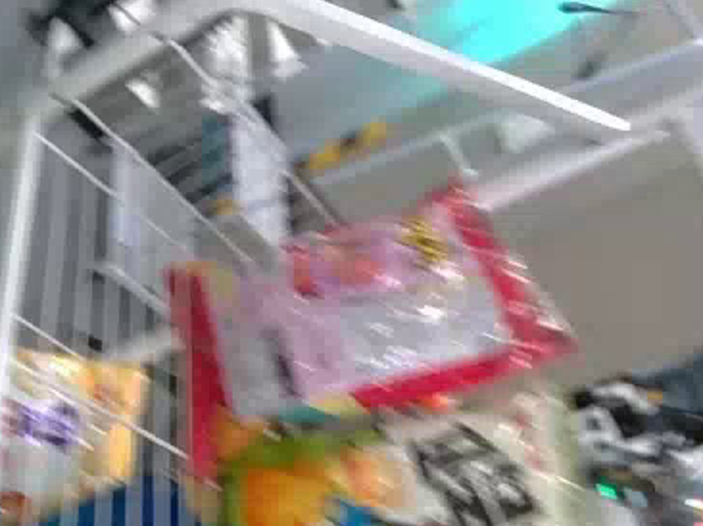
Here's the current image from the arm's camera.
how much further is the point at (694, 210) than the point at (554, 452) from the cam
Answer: 1726 millimeters.
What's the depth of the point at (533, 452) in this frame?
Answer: 436 millimeters.
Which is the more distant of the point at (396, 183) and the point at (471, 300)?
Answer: The point at (396, 183).
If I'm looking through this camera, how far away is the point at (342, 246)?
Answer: 523 millimeters.
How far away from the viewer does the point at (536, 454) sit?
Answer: 436 millimeters.
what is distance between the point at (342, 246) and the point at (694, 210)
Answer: 1890 millimeters.
